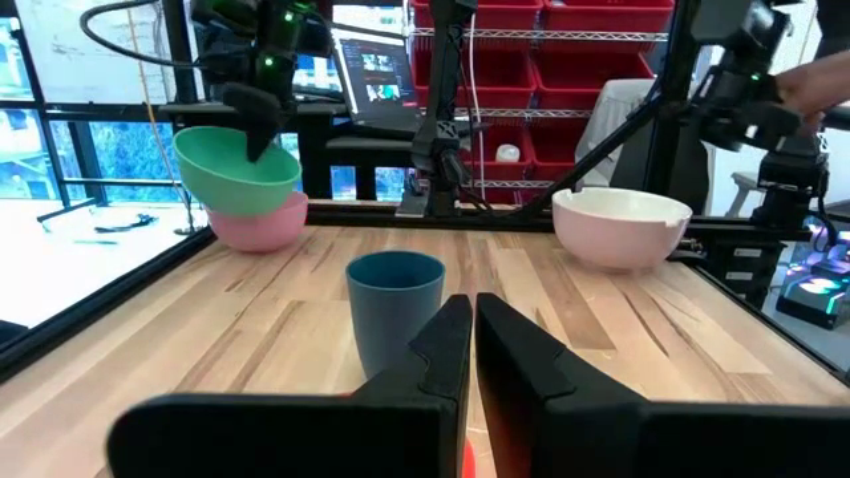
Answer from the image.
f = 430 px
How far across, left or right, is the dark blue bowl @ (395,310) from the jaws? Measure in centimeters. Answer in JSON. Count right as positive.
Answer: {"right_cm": -3.4}
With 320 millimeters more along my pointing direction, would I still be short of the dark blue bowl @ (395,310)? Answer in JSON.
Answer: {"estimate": false}
